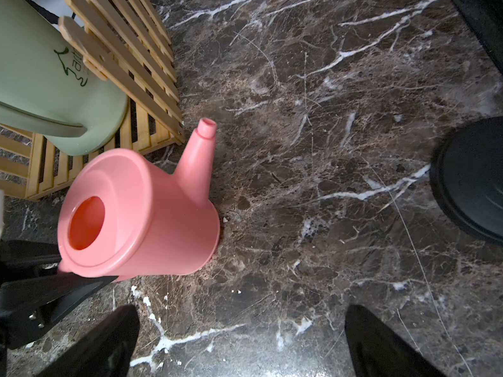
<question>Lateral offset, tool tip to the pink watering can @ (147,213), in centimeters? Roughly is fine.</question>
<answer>Probably 6 cm to the left.</answer>
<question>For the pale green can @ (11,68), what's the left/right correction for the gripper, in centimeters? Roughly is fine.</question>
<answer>For the pale green can @ (11,68): 23 cm to the left.</answer>
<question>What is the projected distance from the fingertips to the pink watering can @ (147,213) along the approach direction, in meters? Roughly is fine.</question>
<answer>Roughly 0.06 m.</answer>
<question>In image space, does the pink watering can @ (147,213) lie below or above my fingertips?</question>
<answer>The pink watering can @ (147,213) appears above the fingertips in the 2D image.</answer>
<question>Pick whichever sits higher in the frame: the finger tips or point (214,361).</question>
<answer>The finger tips are higher in the frame.</answer>
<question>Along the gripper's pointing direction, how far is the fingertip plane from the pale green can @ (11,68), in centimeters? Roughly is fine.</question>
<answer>Still 18 cm.</answer>
